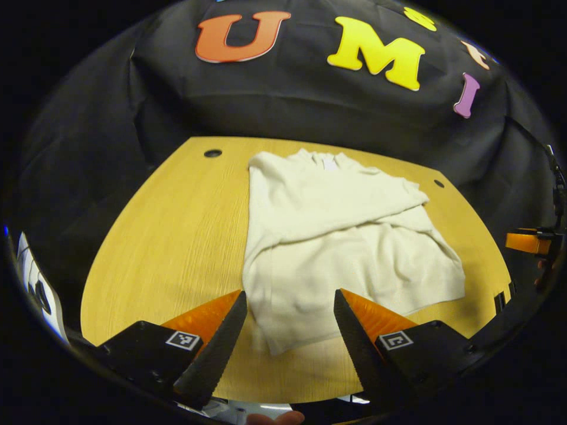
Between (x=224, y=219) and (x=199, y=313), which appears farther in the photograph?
(x=224, y=219)

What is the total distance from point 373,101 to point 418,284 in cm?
65.1

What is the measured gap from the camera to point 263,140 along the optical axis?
2.060 ft

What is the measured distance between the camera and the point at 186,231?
0.298 meters

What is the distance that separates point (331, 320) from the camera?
20.4 cm

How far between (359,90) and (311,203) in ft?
1.678

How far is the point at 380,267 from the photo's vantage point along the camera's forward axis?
0.905 ft

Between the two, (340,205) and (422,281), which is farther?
(340,205)

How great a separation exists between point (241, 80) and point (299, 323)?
0.708 metres

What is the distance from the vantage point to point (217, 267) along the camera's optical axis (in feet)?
0.839

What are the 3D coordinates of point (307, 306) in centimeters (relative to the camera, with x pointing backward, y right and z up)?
(-21.6, 2.9, -13.8)

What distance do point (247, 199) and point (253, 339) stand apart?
28.6 centimetres

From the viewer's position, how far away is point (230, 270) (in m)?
0.256

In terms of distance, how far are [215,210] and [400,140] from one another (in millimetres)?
731

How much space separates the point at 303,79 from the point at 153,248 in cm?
65.0

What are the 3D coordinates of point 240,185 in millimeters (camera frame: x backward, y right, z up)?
(-411, -97, 68)

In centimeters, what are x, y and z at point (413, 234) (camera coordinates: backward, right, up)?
(-34.1, 28.4, -5.4)

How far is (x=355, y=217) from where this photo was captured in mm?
353

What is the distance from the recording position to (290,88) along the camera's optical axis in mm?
492

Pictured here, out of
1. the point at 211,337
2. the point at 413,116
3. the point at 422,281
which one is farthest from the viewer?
the point at 413,116

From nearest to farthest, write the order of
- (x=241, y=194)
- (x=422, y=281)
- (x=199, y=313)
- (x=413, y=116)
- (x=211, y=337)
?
(x=211, y=337), (x=199, y=313), (x=422, y=281), (x=241, y=194), (x=413, y=116)

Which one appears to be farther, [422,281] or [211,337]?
[422,281]

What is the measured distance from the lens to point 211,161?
487mm
